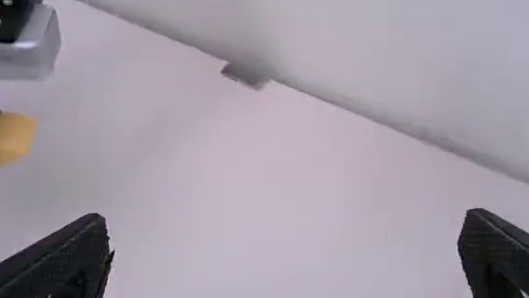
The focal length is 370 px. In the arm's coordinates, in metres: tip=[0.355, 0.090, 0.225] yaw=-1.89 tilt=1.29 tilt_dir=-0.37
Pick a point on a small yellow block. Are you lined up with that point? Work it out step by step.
Small yellow block: at (6, 133)
Going straight down, the gripper lands: below the picture
Error right in the picture: about -0.174 m
Error up in the picture: about 0.121 m
Picture right, in the arm's axes = (cos(yaw), sin(yaw)) = (cos(-1.89), sin(-1.89)) = (-0.314, -0.949)
Picture up, in the arm's axes = (-sin(yaw), cos(yaw)) = (0.949, -0.314)
Move = error right * picture right + error up * picture up = -0.174 * (-0.314, -0.949) + 0.121 * (0.949, -0.314) = (0.169, 0.127) m
New position = tip + move = (0.355, 0.090) + (0.169, 0.127) = (0.524, 0.217) m
Distance to move = sqrt(0.169^2 + 0.127^2) = 0.211 m
Lined up (within 0.02 m)? 0.211 >= 0.02, so no
